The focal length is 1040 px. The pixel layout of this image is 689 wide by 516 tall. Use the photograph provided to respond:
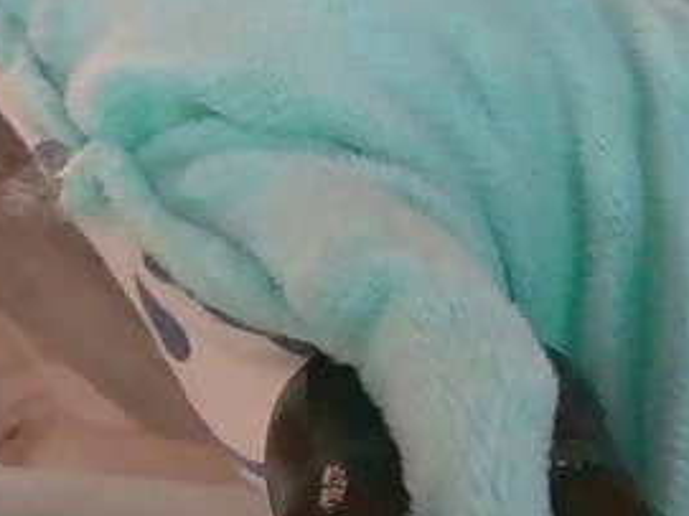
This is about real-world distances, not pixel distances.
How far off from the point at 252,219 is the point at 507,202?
0.03m

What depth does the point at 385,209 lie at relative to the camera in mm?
86

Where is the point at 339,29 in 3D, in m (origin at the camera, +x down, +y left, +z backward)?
(-0.022, 0.001, -0.103)

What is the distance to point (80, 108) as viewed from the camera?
0.351 feet

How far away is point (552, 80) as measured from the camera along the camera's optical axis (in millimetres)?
113

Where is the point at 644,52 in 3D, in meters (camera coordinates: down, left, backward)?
(-0.023, -0.034, -0.119)

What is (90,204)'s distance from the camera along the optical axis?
0.331 feet

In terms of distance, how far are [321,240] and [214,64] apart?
0.03m

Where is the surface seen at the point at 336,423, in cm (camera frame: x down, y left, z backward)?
(1.1, 0.1, -7.1)

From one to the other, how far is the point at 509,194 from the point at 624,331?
18 mm

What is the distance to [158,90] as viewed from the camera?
0.10 meters

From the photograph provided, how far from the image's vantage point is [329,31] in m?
0.10

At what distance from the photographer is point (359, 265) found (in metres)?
0.08

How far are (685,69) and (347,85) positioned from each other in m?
0.04

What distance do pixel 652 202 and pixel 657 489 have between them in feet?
0.11

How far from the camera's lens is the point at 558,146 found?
11.0cm

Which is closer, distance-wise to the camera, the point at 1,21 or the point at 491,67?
the point at 491,67

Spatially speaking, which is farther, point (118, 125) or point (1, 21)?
point (1, 21)

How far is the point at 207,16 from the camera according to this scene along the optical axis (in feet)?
0.35

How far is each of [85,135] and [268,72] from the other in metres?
0.02
